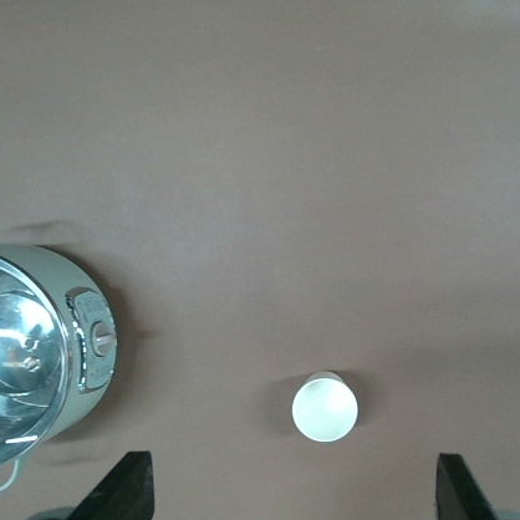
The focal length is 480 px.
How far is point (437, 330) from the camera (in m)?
0.65
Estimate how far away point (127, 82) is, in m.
0.62
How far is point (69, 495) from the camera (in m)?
0.66
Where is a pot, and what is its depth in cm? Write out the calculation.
Location: (20, 330)
Opposite edges: (19, 245), (19, 469)
Size in the image = 469 - 245 = 224 px
True size ≈ 25.9 cm
Depth = focal length × true size / size in the image = 480 × 25.9 / 224 = 55.5 cm
